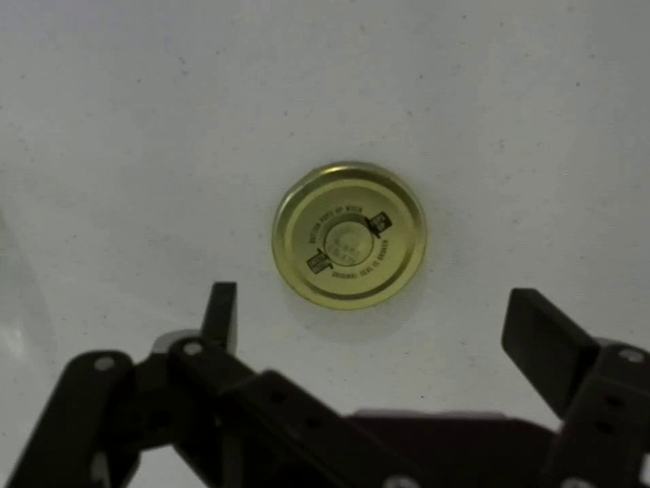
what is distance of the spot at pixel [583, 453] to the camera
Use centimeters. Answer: About 8.0 cm
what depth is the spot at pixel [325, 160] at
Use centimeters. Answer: About 20.5 cm
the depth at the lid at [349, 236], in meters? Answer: About 0.207 m
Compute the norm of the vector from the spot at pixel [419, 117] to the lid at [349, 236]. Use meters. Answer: About 0.054 m
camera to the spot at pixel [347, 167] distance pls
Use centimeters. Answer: About 20.1 cm
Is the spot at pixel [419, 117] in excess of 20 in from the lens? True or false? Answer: False
